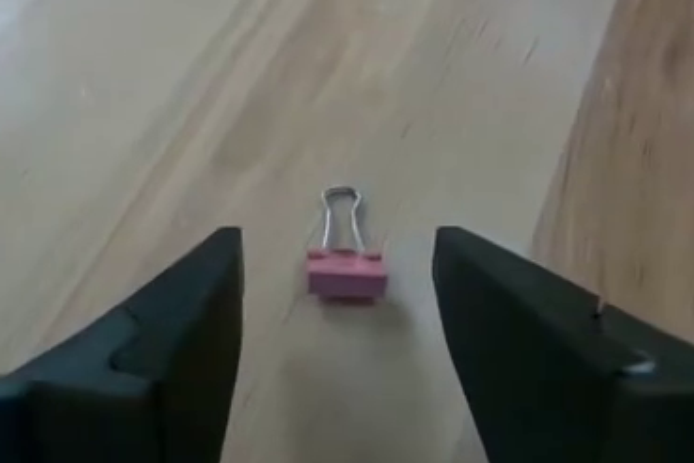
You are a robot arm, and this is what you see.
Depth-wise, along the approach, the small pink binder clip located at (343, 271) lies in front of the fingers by 1 cm.
